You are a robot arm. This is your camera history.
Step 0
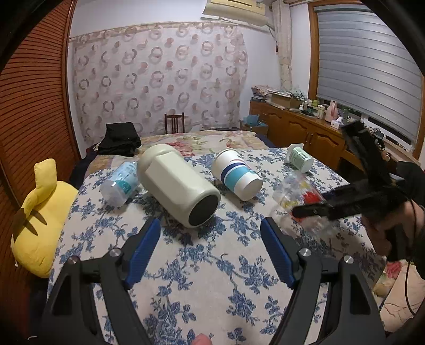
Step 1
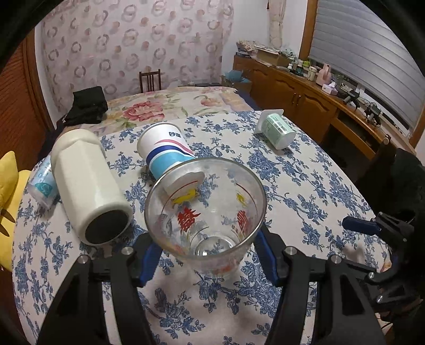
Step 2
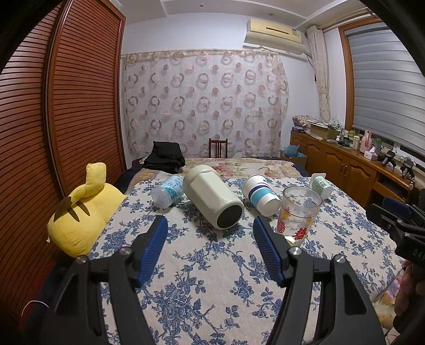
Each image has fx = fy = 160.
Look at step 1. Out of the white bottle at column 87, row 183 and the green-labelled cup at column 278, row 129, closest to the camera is the white bottle.
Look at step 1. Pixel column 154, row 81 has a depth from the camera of 158 cm.
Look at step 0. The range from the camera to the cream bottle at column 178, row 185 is 21 cm.
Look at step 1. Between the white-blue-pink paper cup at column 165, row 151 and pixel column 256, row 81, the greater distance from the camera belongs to pixel column 256, row 81.
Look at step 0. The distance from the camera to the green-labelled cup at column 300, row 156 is 36 cm.
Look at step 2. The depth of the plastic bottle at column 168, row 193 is 34 cm.
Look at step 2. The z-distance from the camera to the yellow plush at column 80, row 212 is 44 cm.
